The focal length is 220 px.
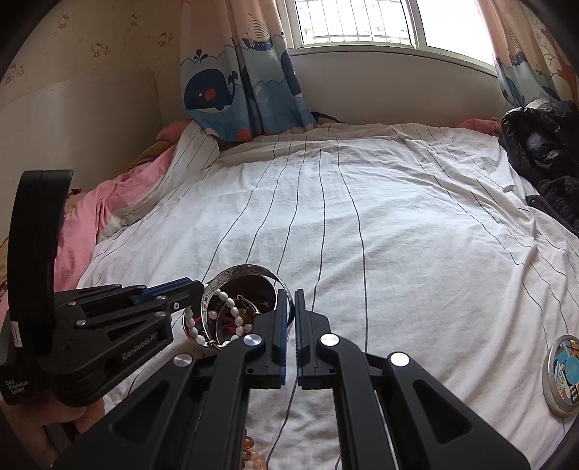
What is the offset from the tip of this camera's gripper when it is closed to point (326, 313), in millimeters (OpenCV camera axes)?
(34, 33, 81)

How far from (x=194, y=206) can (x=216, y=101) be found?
1.926 ft

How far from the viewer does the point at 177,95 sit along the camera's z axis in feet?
2.930

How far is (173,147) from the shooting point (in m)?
0.641

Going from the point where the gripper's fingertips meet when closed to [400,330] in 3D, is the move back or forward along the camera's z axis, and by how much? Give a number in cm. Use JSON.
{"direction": "forward", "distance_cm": 4.1}

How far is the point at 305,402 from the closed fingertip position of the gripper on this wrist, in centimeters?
9.2

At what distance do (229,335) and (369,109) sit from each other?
0.998 metres

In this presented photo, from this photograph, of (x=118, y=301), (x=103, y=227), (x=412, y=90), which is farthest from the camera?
(x=412, y=90)

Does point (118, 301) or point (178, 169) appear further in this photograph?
point (178, 169)

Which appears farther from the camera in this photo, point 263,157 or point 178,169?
point 263,157

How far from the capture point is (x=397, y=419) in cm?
4.6

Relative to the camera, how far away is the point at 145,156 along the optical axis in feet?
2.286

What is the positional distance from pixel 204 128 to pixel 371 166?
2.064 feet

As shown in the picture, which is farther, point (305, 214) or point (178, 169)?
point (178, 169)

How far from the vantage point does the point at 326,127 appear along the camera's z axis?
843 mm

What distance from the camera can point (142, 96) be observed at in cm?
79.7

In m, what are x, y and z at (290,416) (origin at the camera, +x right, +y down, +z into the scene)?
(0.000, 0.137, 0.136)

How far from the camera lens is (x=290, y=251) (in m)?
0.307

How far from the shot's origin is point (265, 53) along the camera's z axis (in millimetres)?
661

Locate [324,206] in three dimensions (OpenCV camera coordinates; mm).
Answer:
(64, -68, 410)

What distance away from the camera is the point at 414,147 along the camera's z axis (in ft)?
1.844

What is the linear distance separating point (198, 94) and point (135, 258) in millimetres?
801

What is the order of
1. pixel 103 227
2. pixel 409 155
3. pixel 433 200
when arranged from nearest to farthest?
pixel 433 200
pixel 103 227
pixel 409 155

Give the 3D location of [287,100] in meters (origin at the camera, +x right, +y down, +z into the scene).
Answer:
(-0.014, -0.584, 0.780)

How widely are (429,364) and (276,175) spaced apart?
21.79 inches

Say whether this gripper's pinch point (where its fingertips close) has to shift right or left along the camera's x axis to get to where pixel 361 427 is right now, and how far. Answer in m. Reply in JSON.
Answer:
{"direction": "right", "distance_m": 0.017}
